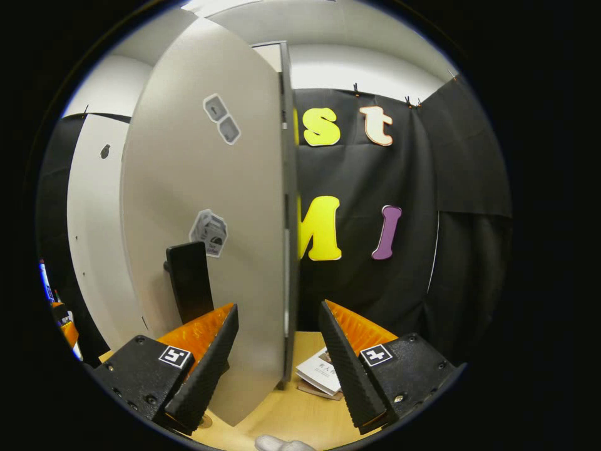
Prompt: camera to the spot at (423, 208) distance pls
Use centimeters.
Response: 88.3 cm

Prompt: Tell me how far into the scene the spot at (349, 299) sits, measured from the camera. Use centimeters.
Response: 93.2 cm

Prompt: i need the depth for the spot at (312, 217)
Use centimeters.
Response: 89.3 cm

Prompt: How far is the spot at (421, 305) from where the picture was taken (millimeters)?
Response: 887 mm

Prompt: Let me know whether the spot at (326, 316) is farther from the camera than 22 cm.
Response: Nope

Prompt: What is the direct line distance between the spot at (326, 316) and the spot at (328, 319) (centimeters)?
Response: 0.7 cm

